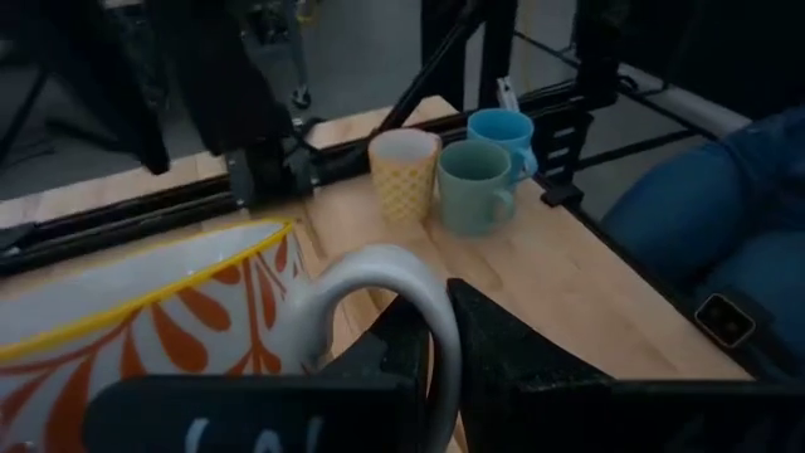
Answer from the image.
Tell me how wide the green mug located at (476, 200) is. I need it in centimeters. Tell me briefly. Approximately 8 centimetres.
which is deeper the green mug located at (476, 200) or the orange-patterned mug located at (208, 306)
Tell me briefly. The farther one is the green mug.
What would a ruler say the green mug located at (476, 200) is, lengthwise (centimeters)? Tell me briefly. Estimated 12 centimetres.
